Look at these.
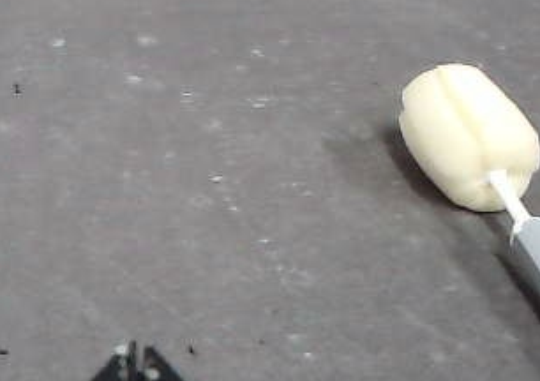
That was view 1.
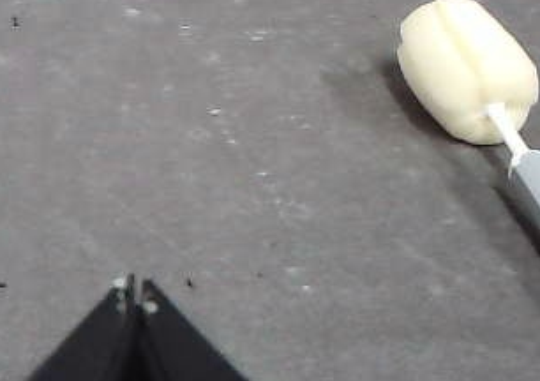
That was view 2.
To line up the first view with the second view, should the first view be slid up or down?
Up
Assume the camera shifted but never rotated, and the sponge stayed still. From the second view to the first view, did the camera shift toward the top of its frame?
Yes
